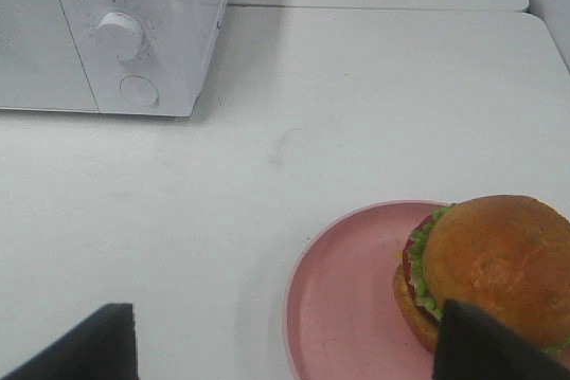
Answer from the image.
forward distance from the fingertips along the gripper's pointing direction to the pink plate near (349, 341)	217 millimeters.
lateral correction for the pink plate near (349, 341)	Right.
